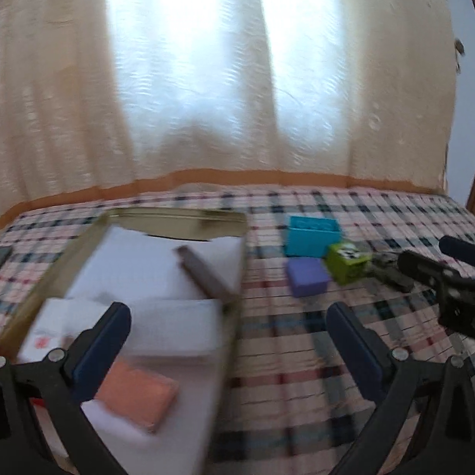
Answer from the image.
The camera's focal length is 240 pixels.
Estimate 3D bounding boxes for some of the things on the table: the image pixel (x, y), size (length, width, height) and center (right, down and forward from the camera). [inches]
1. purple cube: [306, 276], [1.7, 1.6, 0.7], [2.9, 1.7, 9.6] in

